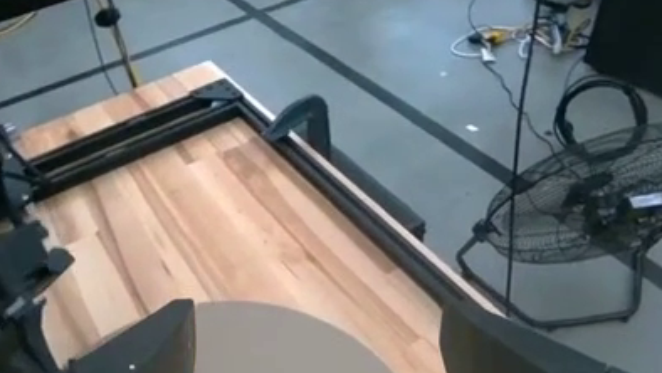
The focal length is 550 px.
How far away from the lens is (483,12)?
292.6cm

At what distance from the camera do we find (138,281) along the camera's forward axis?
56.1 centimetres

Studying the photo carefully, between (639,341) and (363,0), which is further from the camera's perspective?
(363,0)

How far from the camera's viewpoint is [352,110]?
2.335 meters

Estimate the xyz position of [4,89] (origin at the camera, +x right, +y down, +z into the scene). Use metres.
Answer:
(-1.590, -0.474, 2.527)

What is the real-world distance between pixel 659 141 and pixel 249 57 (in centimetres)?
189.5

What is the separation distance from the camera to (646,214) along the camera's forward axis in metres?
1.210

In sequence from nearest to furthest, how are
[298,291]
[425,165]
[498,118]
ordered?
[298,291] → [425,165] → [498,118]

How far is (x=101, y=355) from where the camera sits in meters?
0.073

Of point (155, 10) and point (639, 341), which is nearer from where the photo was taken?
point (639, 341)

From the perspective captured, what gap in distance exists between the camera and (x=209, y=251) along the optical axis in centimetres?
59.2

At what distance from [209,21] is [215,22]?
50 millimetres

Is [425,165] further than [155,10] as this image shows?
No

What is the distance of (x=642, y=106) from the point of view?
6.003ft

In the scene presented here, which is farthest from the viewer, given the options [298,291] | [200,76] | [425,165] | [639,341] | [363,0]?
[363,0]

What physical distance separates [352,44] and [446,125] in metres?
0.795

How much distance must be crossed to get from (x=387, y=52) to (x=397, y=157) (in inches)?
31.15

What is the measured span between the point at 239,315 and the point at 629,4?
215.3 cm

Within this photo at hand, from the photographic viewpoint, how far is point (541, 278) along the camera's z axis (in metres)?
1.627

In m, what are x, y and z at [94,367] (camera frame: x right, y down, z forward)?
(-0.032, 0.025, 0.069)

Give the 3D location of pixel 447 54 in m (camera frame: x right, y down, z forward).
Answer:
(0.527, -0.602, 2.636)

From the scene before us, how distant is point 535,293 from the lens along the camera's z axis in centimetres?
158.6

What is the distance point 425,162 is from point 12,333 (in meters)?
1.795
